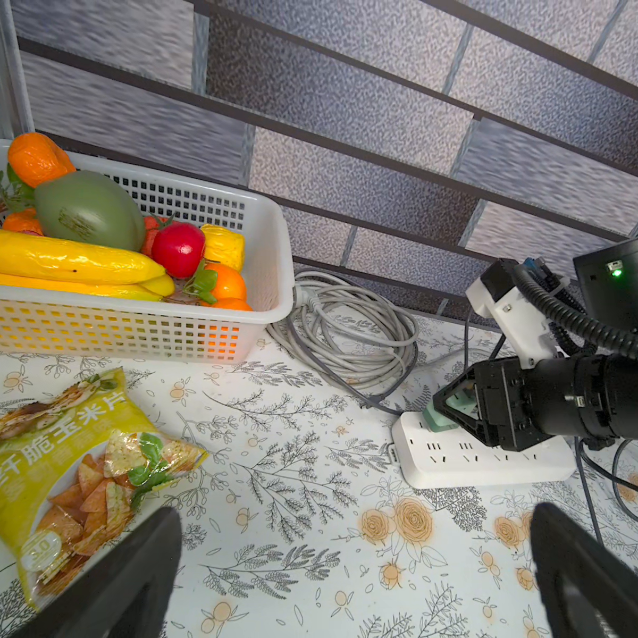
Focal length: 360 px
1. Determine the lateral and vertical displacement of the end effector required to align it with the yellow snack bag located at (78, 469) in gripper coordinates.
19.4 centimeters to the left, then 11.8 centimeters down
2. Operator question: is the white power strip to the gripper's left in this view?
no
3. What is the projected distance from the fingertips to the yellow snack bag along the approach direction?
roughly 12.0 centimeters
